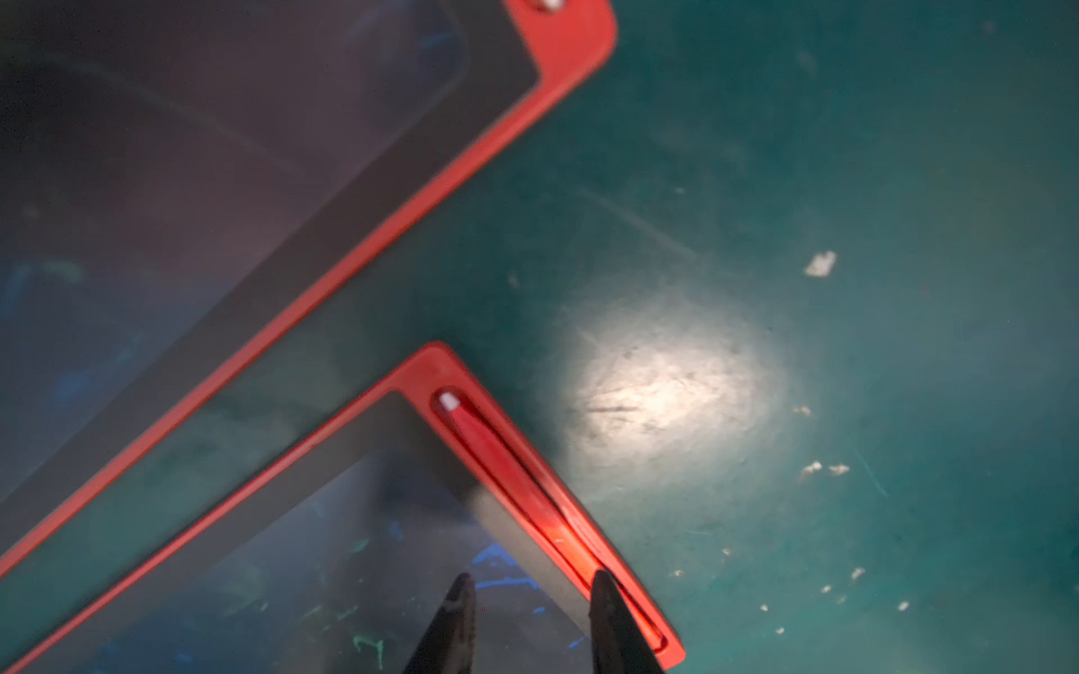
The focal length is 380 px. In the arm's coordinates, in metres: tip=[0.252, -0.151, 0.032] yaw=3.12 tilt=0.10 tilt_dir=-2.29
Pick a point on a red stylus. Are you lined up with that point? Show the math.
Red stylus: at (507, 467)
Where the gripper would land: (529, 526)
Gap right in the image ≈ -0.005 m
Gap up in the image ≈ 0.020 m
Image right, in the arm's axes = (cos(yaw), sin(yaw)) = (cos(3.12), sin(3.12)) = (-1.000, 0.022)
Image up, in the arm's axes = (-sin(yaw), cos(yaw)) = (-0.022, -1.000)
Move = gap right × image right + gap up × image up = -0.005 × (-1.000, 0.022) + 0.020 × (-0.022, -1.000) = (0.005, -0.020) m
Target = tip + move = (0.252, -0.151) + (0.005, -0.020) = (0.257, -0.171) m
Distance to move = √(0.005² + (-0.020)²) = 0.021 m
Lined up (within 0.02 m)? 0.021 ≥ 0.02, so no
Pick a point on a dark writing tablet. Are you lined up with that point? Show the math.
Dark writing tablet: at (280, 572)
Where the gripper would land: (529, 526)
Gap right in the image ≈ -0.074 m
Gap up in the image ≈ -0.012 m
Image right, in the arm's axes = (cos(yaw), sin(yaw)) = (cos(3.12), sin(3.12)) = (-1.000, 0.022)
Image up, in the arm's axes = (-sin(yaw), cos(yaw)) = (-0.022, -1.000)
Move = gap right × image right + gap up × image up = -0.074 × (-1.000, 0.022) + (-0.012) × (-0.022, -1.000) = (0.074, 0.010) m
Target = tip + move = (0.252, -0.151) + (0.074, 0.010) = (0.326, -0.141) m
Distance to move = √(0.074² + 0.010²) = 0.075 m
Lined up (within 0.02 m)? 0.075 ≥ 0.02, so no
